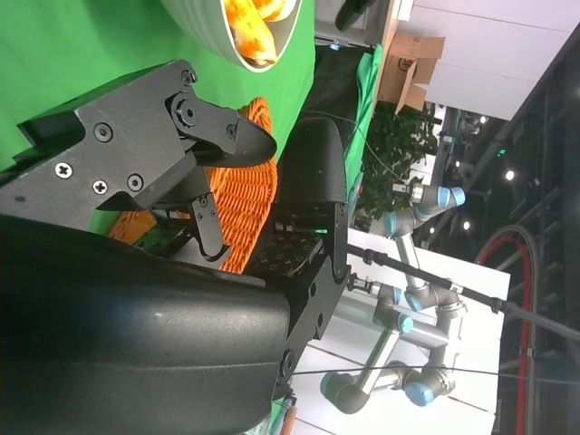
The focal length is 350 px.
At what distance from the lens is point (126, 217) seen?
0.331m

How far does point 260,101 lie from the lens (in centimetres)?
35.9

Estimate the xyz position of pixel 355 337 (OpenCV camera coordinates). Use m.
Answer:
(0.323, 0.644, 1.873)

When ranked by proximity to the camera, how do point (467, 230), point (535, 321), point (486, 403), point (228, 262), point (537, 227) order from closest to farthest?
point (228, 262), point (535, 321), point (486, 403), point (537, 227), point (467, 230)

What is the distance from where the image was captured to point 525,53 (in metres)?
2.235

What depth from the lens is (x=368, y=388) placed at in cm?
137.9

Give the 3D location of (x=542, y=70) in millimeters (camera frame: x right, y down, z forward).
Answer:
(1621, -961, 2284)

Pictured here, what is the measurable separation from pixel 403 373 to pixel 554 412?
8.033 feet

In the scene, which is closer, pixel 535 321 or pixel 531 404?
pixel 535 321

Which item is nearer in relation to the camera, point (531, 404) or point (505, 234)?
point (531, 404)

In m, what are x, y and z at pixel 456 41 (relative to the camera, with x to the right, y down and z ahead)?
(1.054, -1.148, 2.281)

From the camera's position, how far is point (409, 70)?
2.188 metres

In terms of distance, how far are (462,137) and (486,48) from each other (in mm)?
4116

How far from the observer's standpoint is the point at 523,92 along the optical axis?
2445 millimetres

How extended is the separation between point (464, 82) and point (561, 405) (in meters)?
2.828

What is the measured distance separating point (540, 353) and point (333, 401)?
120.08 inches

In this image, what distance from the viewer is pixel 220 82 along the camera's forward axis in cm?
43.7

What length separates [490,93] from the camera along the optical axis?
2.516 meters

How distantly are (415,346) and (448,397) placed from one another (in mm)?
327

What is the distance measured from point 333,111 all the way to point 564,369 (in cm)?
350.4

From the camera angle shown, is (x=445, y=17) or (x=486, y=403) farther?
(x=445, y=17)

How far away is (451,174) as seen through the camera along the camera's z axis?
5.851 metres

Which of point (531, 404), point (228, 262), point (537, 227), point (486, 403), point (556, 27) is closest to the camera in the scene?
point (228, 262)
